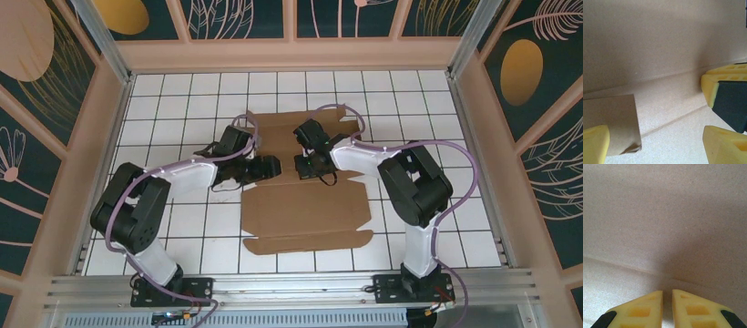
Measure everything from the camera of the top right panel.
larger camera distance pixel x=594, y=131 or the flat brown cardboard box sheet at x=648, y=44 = the flat brown cardboard box sheet at x=648, y=44
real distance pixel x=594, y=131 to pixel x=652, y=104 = 2.6 inches
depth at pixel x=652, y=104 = 5.3 inches
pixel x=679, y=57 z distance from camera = 6.0 inches
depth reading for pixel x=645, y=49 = 4.9 inches
